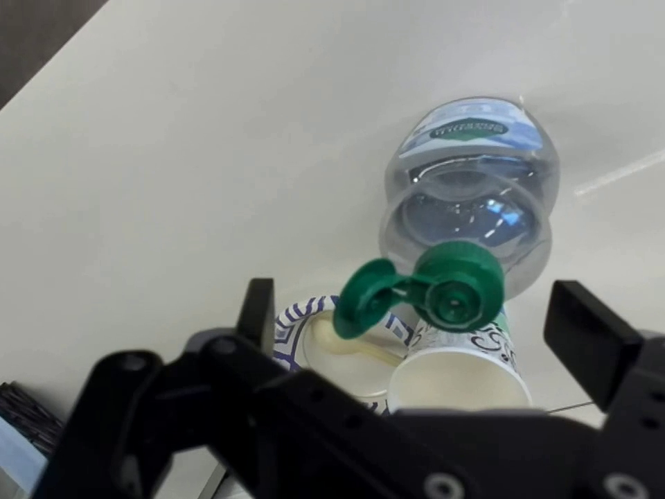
- farthest of the counter at x=145, y=180 and the spot at x=427, y=275: counter at x=145, y=180
- viewer distance to the spot at x=64, y=467 (centimetres): 7.9
- estimated depth of the bottle at x=468, y=188 (centimetres): 19.0
- nearest pick (the spot at x=312, y=213, the open lid at x=360, y=301): open lid at x=360, y=301
- the spot at x=578, y=427 distance from viewpoint (centimetres): 9.5
- camera distance difference the spot at x=488, y=48 vs the spot at x=481, y=166 (centimetres): 12.2
- distance camera to the cap at x=463, y=274 (centimetres): 15.3
- direct distance the open lid at x=360, y=301–the bottle at x=468, y=188 (centimetres): 6.6
